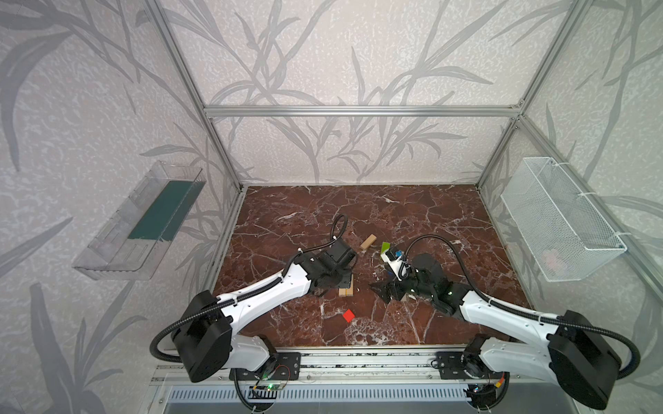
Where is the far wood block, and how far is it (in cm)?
(369, 240), 102.8 cm
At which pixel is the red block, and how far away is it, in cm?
(348, 315), 84.7 cm
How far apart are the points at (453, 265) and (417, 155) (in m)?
0.509
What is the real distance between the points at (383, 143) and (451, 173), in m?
0.389
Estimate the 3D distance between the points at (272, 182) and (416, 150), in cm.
71.4
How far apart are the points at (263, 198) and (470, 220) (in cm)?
93.8
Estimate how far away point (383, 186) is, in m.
1.245
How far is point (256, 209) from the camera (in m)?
1.152
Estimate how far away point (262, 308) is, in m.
0.482
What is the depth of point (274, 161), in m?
1.178
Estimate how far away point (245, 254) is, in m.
1.002
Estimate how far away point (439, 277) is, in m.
0.642
